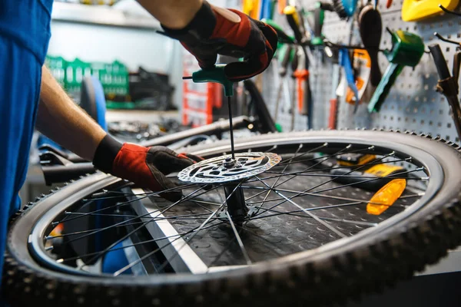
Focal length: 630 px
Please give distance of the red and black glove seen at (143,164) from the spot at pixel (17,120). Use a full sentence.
The straight-line distance between the red and black glove seen at (143,164) and the spot at pixel (17,120) is 28.0cm.
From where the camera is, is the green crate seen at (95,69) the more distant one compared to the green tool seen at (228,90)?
Yes.
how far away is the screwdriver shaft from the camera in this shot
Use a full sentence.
The camera sees the screwdriver shaft at a depth of 94.7cm.
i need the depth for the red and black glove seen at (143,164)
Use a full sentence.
The red and black glove seen at (143,164) sits 105.9cm from the camera.
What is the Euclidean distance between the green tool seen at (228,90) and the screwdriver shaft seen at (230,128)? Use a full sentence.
The direct distance between the green tool seen at (228,90) and the screwdriver shaft seen at (230,128) works out to 5.8cm.
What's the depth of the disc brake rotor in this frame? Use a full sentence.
From the viewpoint of this photo, the disc brake rotor is 92.7cm away.
